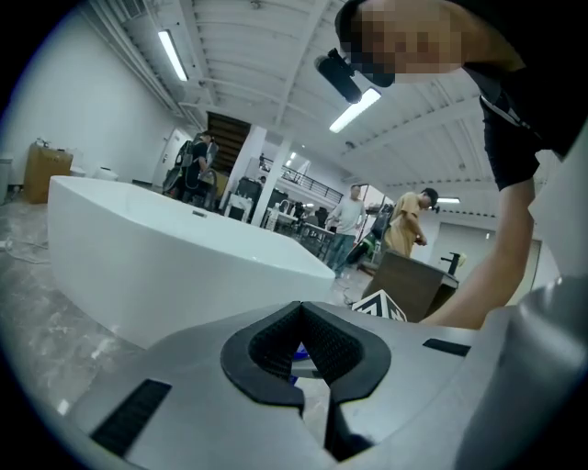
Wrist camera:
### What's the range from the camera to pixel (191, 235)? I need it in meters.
It's 0.34 m away.

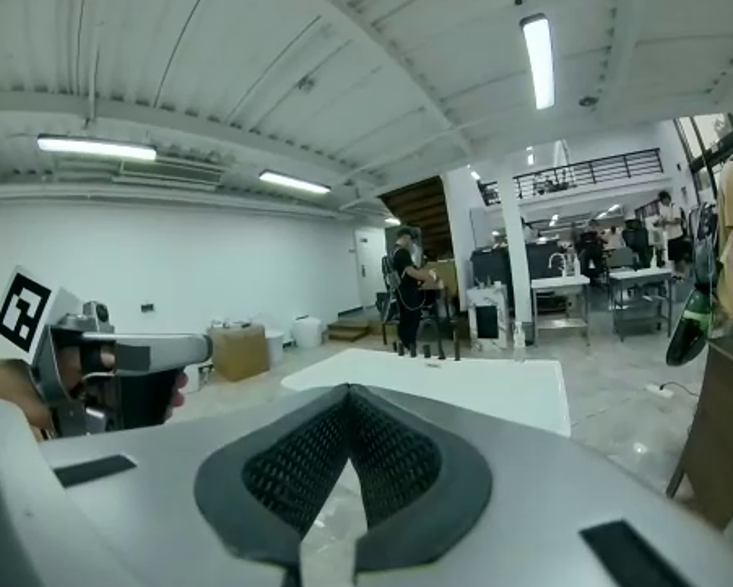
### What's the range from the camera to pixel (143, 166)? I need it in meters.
It's 1.87 m away.

